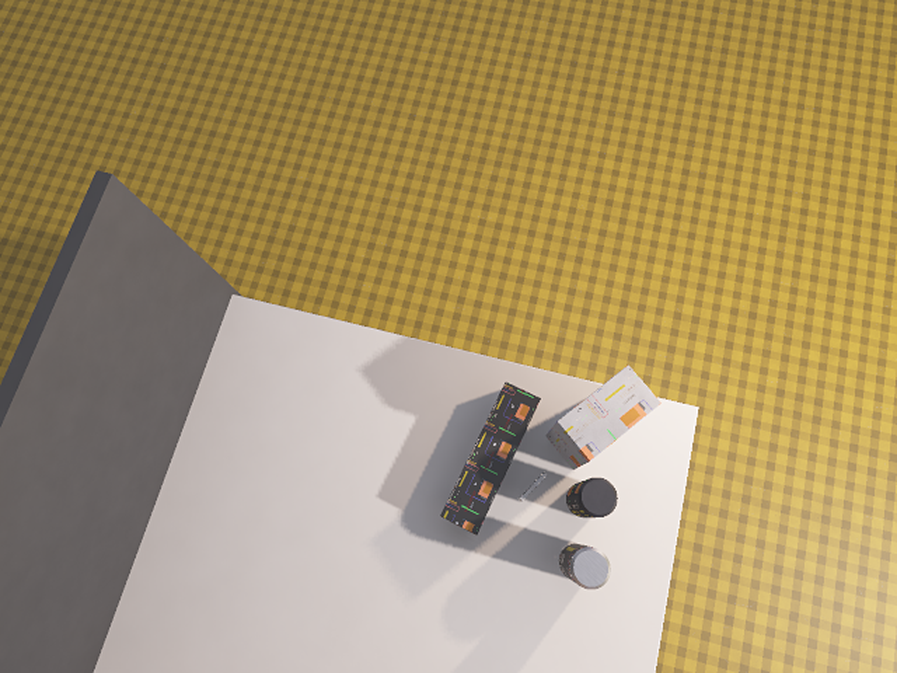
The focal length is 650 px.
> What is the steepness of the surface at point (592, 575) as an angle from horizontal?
Approximately 0°
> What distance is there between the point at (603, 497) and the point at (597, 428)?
Approximately 3.6 inches
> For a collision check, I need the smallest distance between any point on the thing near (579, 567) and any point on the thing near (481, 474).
Approximately 4.9 inches
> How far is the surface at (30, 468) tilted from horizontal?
Approximately 90°
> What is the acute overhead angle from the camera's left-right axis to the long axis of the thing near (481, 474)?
Approximately 63°
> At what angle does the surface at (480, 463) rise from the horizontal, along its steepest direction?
Approximately 0°
